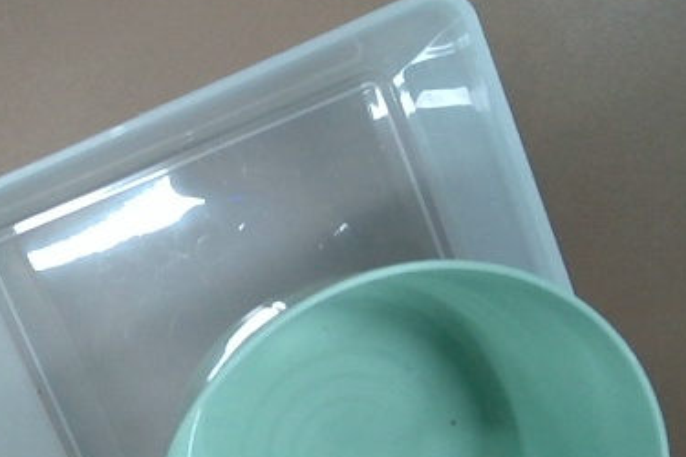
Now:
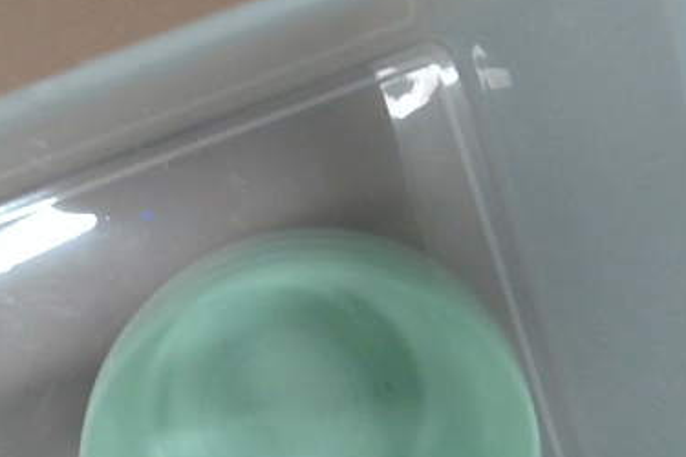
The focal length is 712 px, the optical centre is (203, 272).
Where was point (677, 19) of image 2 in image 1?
[466, 71]
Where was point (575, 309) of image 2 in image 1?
[475, 248]
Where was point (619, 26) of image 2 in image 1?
[450, 71]
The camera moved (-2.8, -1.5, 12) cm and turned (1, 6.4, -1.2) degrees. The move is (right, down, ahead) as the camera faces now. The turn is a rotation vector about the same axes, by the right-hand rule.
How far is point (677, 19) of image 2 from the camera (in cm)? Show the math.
Same point in image 1: (466, 71)
Lens distortion: small
Corrected for the turn = (466, 71) rotated by (-1, -6.4, 1.2) degrees = (382, 95)
Shift in x = 382 − 677 = -295 px
Pixels from centre = 382 − 203 = 179 px
Depth = (focal length × move right − pixels from centre × move ahead) / shift = (712 × (-2.8) − 179 × 12) / (-295) = (-1993.6 − 2148) / (-295) = -4141.6 / (-295) = 14.0 cm
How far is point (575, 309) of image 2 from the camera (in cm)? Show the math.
Same point in image 1: (475, 248)
Lens distortion: small
Corrected for the turn = (475, 248) rotated by (-1, -6.4, 1.2) degrees = (387, 266)
Shift in x = 387 − 575 = -188 px
Pixels from centre = 387 − 203 = 184 px
Depth = (focal length × move right − pixels from centre × move ahead) / shift = (712 × (-2.8) − 184 × 12) / (-188) = (-1993.6 − 2208) / (-188) = -4201.6 / (-188) = 22.3 cm
